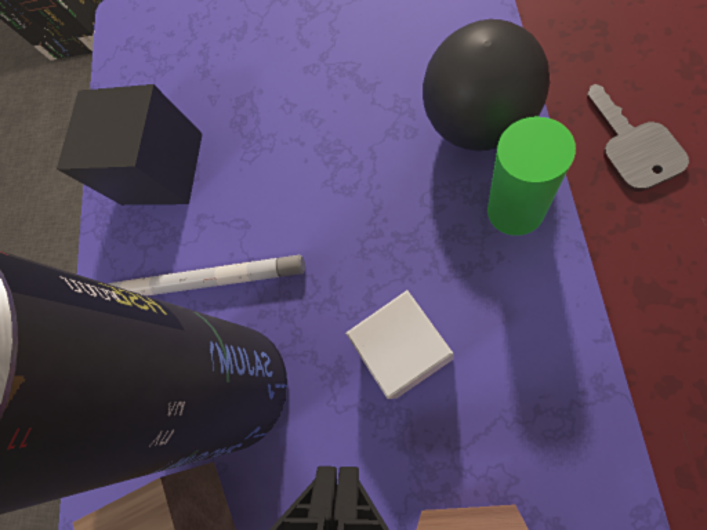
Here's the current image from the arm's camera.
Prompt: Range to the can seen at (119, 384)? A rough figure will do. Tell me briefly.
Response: About 4 inches.

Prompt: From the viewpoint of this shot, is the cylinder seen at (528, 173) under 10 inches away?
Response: yes

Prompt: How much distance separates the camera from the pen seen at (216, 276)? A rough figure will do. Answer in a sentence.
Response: I'd say 8 inches.

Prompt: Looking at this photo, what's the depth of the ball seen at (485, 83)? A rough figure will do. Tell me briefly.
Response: Approximately 6 inches.

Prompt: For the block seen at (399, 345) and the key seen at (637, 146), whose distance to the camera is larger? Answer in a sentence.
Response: It's the key.

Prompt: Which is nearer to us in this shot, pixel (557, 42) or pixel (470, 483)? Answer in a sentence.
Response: Pixel (470, 483) is in front.

